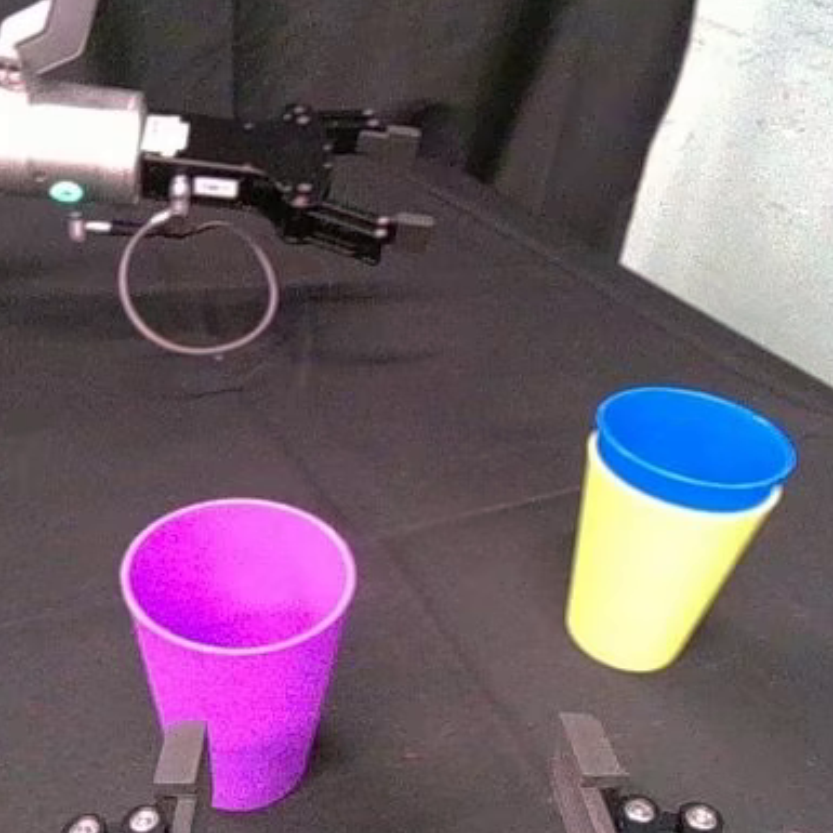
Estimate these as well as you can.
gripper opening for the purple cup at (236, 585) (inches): 2
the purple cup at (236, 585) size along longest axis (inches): 4
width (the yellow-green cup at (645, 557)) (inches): 2
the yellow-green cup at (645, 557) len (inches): 4
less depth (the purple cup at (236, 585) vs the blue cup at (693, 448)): purple cup
